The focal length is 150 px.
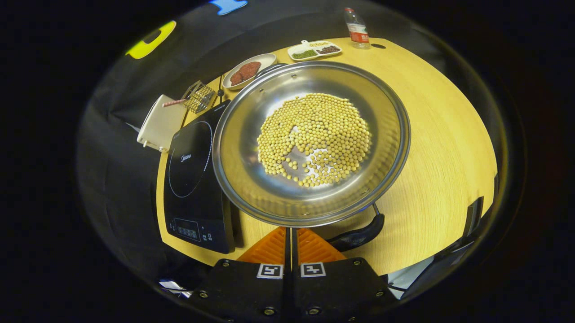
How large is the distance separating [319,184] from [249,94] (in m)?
0.210

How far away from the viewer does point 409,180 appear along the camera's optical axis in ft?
0.500

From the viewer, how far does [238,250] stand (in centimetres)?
21.0

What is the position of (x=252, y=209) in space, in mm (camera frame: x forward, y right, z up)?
(155, -41, -58)

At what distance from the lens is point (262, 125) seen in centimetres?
24.3

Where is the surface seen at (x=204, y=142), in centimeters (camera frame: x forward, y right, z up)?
(25.8, -17.5, 5.3)

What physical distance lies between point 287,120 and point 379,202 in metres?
0.199

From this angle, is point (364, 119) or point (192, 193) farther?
point (192, 193)

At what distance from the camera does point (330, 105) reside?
20.6 centimetres

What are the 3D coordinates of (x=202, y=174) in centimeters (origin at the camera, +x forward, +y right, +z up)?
(23.1, -15.9, -2.0)

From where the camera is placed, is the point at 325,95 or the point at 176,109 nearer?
the point at 325,95

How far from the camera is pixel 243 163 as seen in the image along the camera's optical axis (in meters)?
0.213

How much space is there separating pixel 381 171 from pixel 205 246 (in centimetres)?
30.1

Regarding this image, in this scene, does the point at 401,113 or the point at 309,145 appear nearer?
the point at 401,113

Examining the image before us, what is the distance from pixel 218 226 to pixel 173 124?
1.567ft

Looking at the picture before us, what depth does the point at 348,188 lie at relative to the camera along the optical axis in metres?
0.160

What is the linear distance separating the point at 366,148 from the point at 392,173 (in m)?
0.070

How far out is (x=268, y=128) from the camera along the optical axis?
23.7 cm

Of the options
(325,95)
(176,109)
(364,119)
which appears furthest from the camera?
(176,109)

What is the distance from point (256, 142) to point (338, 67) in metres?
0.200

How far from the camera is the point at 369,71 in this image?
0.239 meters

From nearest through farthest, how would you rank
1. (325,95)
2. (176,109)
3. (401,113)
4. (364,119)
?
(401,113) → (364,119) → (325,95) → (176,109)

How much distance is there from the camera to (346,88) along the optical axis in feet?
0.614
